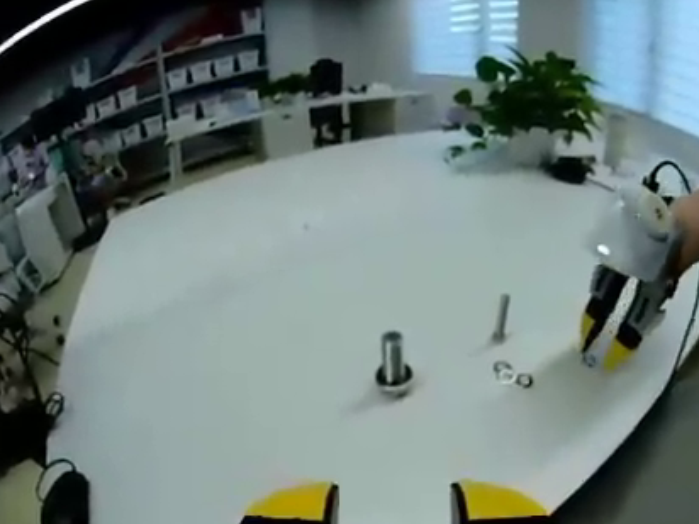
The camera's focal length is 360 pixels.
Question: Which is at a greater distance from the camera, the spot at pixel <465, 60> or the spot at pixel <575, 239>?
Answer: The spot at pixel <465, 60>

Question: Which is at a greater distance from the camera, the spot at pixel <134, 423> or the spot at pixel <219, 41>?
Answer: The spot at pixel <219, 41>

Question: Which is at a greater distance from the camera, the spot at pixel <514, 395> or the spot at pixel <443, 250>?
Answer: The spot at pixel <443, 250>

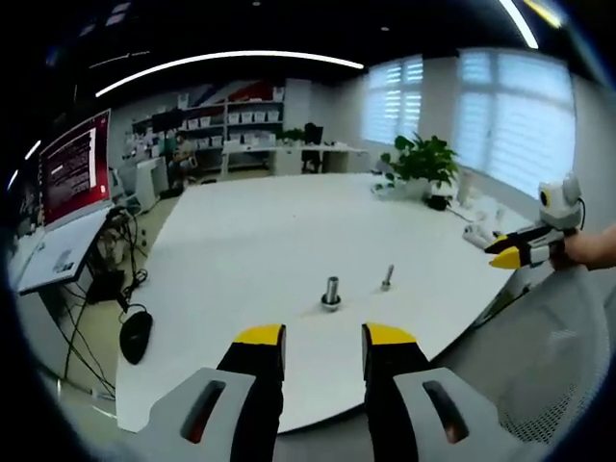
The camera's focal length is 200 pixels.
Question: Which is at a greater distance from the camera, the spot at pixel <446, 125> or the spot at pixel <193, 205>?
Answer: The spot at pixel <446, 125>

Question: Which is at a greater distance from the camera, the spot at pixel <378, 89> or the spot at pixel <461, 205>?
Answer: The spot at pixel <378, 89>

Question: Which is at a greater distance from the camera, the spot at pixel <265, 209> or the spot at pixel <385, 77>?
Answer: The spot at pixel <385, 77>

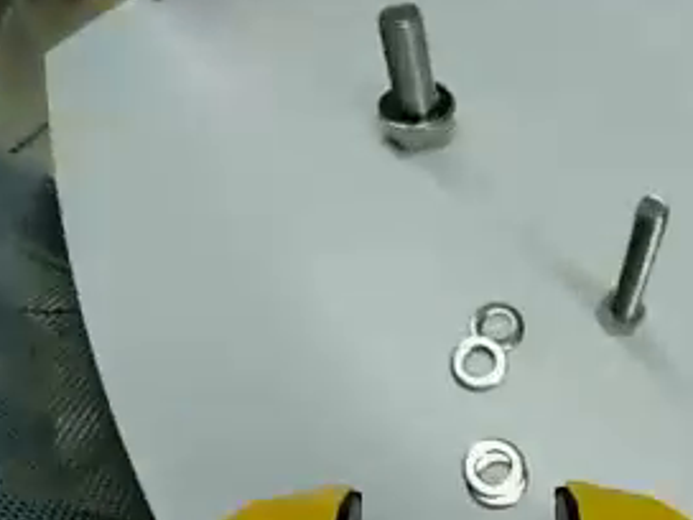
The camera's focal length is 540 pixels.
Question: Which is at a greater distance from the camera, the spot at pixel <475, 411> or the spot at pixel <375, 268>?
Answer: The spot at pixel <375, 268>

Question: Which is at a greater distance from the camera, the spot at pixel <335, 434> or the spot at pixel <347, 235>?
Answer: The spot at pixel <347, 235>

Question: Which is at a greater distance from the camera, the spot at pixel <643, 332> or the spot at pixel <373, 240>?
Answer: The spot at pixel <373, 240>

